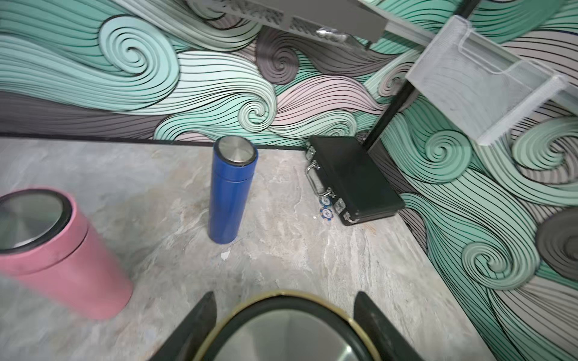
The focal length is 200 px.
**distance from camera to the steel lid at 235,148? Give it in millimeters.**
289 mm

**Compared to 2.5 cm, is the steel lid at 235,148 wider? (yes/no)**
Yes

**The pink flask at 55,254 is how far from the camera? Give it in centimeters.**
17.1 cm

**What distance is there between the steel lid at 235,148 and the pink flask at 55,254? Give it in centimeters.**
20.0 cm

